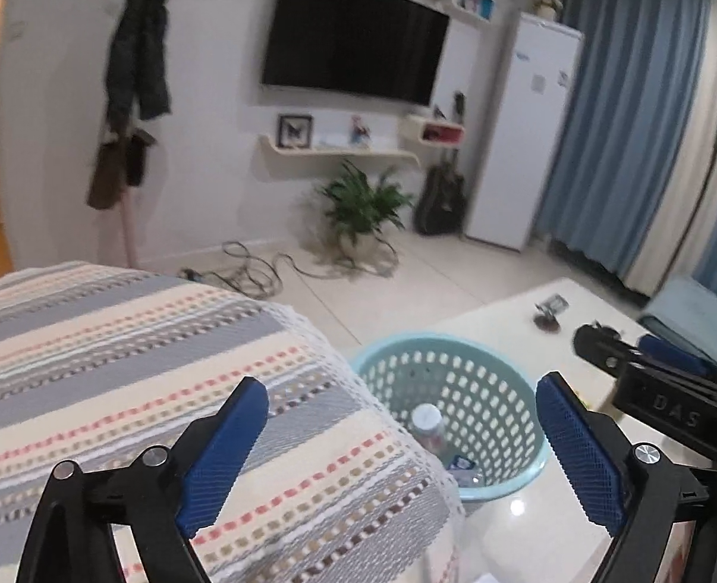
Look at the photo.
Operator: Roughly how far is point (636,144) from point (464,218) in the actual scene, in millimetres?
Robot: 1408 mm
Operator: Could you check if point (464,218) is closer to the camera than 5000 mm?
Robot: yes
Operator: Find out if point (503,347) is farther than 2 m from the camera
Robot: no
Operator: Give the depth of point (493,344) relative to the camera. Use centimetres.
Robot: 93.6 cm
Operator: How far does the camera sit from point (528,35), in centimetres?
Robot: 174.5 cm
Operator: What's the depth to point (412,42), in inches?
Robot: 67.2 in
